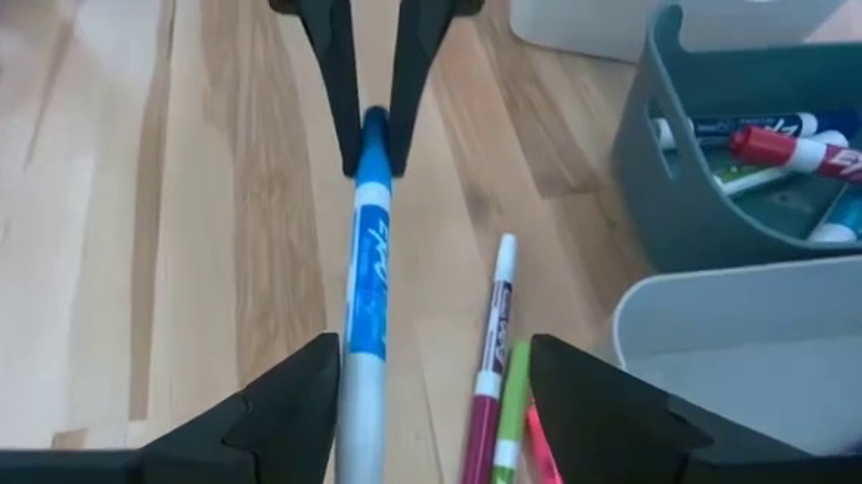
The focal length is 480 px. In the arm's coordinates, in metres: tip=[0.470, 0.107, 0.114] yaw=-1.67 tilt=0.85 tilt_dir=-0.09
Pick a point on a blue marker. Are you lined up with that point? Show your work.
Blue marker: at (360, 432)
Going straight down, the gripper lands at: (417, 435)
Offset right in the picture: about -0.016 m
Offset up in the picture: about -0.020 m
Picture right, in the arm's axes = (cos(yaw), sin(yaw)) = (cos(-1.67), sin(-1.67)) = (-0.099, -0.995)
Picture up, in the arm's axes = (-sin(yaw), cos(yaw)) = (0.995, -0.099)
Move = offset right * picture right + offset up * picture up = -0.016 * (-0.099, -0.995) + (-0.020) * (0.995, -0.099) = (-0.018, 0.018) m
New position = tip + move = (0.470, 0.107) + (-0.018, 0.018) = (0.452, 0.125) m
Length of the move = sqrt((-0.018)^2 + 0.018^2) = 0.025 m
Lined up (within 0.02 m)? 0.025 >= 0.02, so no
